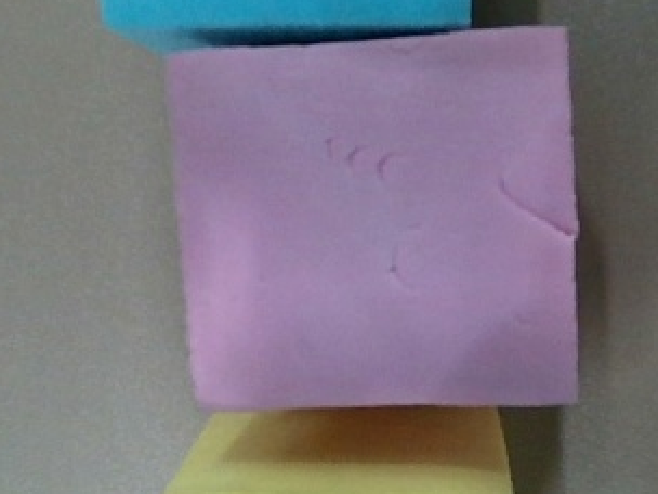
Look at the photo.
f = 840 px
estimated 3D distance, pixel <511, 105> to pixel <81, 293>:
5 inches
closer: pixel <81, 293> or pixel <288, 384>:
pixel <288, 384>
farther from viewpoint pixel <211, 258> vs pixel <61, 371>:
pixel <61, 371>
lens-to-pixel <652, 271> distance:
7 inches
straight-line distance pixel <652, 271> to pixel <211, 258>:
4 inches
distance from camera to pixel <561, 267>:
5 inches
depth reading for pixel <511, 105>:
5 inches
